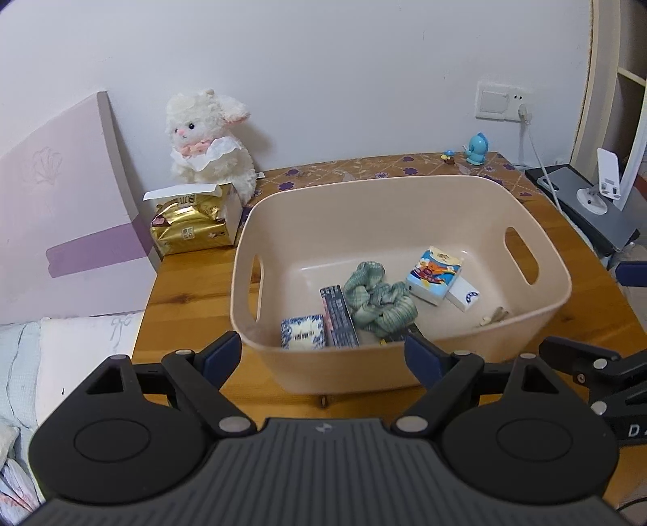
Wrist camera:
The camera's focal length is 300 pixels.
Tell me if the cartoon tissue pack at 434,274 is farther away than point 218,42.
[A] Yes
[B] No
[B]
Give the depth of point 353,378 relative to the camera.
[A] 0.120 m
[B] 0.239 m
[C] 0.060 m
[B]
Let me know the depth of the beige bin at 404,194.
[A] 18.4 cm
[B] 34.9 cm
[B]
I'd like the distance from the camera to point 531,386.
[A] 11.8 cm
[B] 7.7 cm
[B]
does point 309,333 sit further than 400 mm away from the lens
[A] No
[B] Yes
[A]
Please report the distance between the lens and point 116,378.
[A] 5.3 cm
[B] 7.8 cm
[B]
